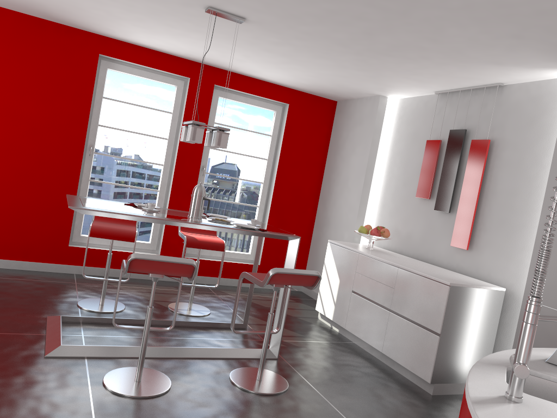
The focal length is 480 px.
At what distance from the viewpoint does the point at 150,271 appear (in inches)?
111

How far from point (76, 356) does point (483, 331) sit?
3.05 metres

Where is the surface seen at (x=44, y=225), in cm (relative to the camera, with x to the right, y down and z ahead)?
(-250, 17, 515)

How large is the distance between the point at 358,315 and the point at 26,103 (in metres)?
3.96

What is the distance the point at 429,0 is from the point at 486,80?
1.68 metres

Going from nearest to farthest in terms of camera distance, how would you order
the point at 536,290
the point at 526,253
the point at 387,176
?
the point at 536,290
the point at 526,253
the point at 387,176

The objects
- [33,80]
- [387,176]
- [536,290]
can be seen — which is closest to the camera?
[536,290]

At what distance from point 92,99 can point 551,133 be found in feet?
14.8

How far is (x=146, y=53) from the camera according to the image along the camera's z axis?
5.36m

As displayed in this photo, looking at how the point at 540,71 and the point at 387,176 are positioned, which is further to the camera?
the point at 387,176

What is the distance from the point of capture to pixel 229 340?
408 centimetres

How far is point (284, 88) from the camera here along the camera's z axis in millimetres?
6099

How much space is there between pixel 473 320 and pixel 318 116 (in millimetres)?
3456

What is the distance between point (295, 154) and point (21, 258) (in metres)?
3.40

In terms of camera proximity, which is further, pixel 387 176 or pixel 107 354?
pixel 387 176

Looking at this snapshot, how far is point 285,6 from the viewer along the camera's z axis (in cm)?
335

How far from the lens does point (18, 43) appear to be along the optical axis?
15.9 ft

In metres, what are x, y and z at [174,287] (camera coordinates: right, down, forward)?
(-1.19, 0.90, 5.54)

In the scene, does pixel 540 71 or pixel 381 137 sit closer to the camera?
pixel 540 71

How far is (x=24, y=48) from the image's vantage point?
16.0 ft

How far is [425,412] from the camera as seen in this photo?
336 cm

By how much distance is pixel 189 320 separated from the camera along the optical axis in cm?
442

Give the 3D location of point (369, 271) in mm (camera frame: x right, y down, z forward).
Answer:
(855, 585, 4528)
